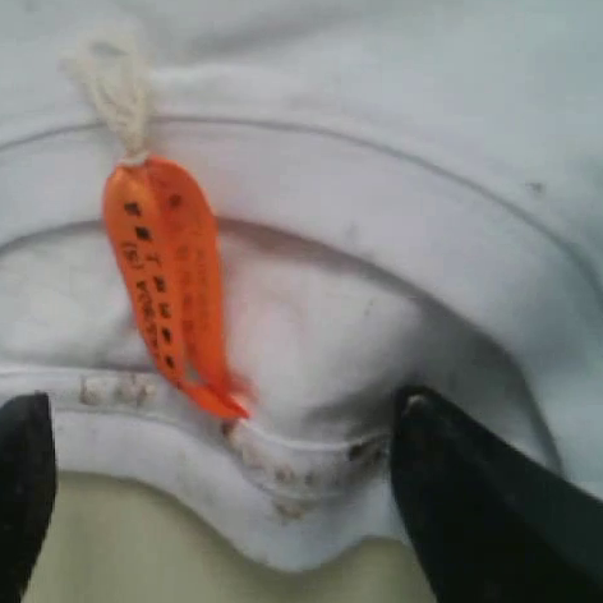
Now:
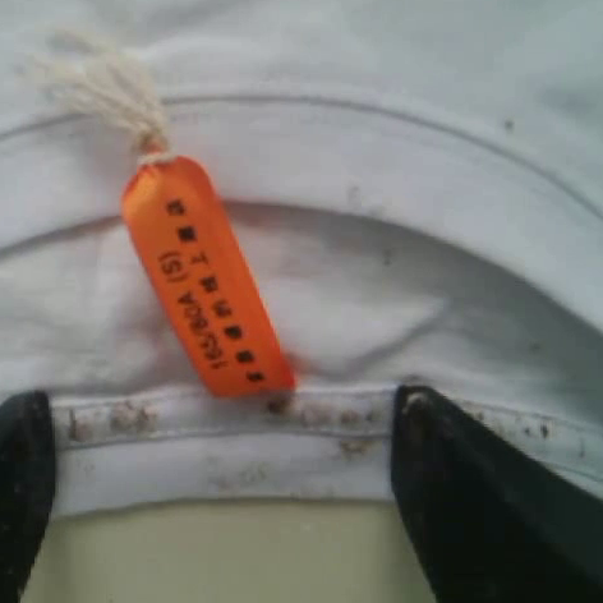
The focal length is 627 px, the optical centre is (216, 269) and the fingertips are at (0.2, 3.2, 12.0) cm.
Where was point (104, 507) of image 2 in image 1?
[106, 473]
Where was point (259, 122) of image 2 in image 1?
[269, 146]
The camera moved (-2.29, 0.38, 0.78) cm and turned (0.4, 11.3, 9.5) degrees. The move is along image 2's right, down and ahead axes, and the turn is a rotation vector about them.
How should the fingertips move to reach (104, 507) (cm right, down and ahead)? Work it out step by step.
Match in image 1: (106, 473)
Lens distortion: small
Without the rotation = (106, 473) rotated by (-0.4, -11.3, -9.5) degrees = (11, 515)
Shift in x = 11 - 104 = -93 px
Pixels from centre = 11 - 216 = -205 px
Depth = (focal length × move right - pixels from centre × move ahead) / shift = (627 × (-2.29) - (-205) × 0.78) / (-93) = (-1435.83 - (-159.9)) / (-93) = -1275.93 / (-93) = 13.7 cm
Right of the camera = (x - centre x) × depth / focal length = (104 - 216) × 13.7 / 627 = -2.4 cm
Down from the camera = (y - centre y) × depth / focal length = (507 - 269) × 13.7 / 627 = 5.2 cm
From the fingertips = (right, down, depth) - fingertips = (-2.4, 5.2, 13.7) - (0.2, 3.2, 12.0) = (-2.6, 2.0, 1.7) cm
Between the fingers? no
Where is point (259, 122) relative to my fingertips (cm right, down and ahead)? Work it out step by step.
Match in image 1: (269, 146)
Lens distortion: small
Without the rotation = (269, 146) rotated by (-0.4, -11.3, -9.5) degrees = (125, 153)
Shift in x = 125 - 259 = -134 px
Pixels from centre = 125 - 216 = -91 px
Depth = (focal length × move right - pixels from centre × move ahead) / shift = (627 × (-2.29) - (-91) × 0.78) / (-134) = (-1435.83 - (-70.98)) / (-134) = -1364.85 / (-134) = 10.2 cm
Right of the camera = (x - centre x) × depth / focal length = (259 - 216) × 10.2 / 627 = 0.7 cm
Down from the camera = (y - centre y) × depth / focal length = (122 - 269) × 10.2 / 627 = -2.4 cm
From the fingertips = (right, down, depth) - fingertips = (0.7, -2.4, 10.2) - (0.2, 3.2, 12.0) = (0.5, -5.6, -1.8) cm
Between the fingers? no
